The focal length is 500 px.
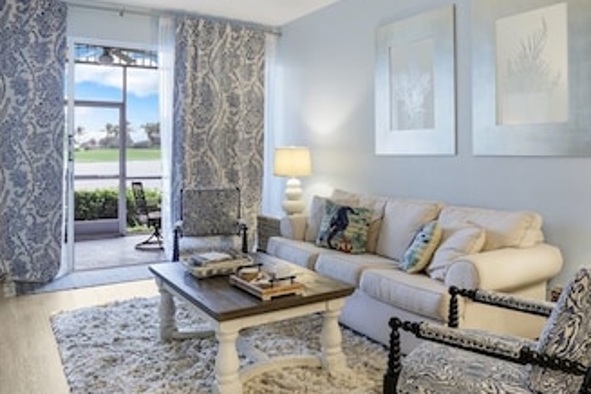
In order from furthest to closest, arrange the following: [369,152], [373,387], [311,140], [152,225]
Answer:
[152,225], [311,140], [369,152], [373,387]

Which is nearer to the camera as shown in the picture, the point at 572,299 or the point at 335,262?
the point at 572,299

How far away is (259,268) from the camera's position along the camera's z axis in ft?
10.1

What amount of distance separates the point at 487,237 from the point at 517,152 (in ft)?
2.22

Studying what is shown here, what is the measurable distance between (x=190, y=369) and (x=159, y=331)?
515 mm

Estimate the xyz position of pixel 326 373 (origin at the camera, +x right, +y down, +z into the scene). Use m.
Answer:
(0.18, 0.98, 2.91)

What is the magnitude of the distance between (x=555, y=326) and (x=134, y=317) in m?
3.03

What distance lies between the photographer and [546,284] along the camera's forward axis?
3.20 metres

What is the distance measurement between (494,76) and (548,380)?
2.36 meters

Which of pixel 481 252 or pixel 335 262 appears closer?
pixel 481 252

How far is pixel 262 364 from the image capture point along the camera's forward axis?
287cm

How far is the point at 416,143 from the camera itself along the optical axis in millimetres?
4202

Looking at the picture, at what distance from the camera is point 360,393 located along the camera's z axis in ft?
8.80

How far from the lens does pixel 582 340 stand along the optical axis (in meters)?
1.69

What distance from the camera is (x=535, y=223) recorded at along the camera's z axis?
10.3 ft

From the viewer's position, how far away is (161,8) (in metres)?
5.40

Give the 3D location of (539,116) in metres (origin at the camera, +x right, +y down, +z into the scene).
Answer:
(1.63, -0.54, 3.22)

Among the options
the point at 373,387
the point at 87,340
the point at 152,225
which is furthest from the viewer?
the point at 152,225

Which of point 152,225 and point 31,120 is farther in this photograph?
point 152,225

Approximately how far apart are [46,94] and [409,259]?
3.81 m

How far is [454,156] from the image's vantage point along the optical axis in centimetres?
389

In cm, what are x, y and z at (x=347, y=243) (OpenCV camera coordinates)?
(42, 34, 393)

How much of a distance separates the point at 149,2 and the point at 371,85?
249cm
